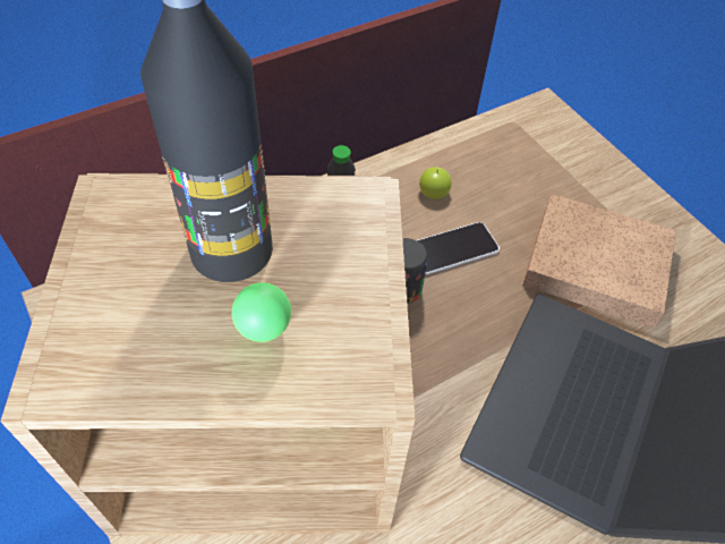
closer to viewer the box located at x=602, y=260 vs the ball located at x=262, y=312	The ball
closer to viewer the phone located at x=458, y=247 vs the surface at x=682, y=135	The phone located at x=458, y=247
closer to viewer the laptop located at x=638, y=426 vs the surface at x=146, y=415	The surface at x=146, y=415
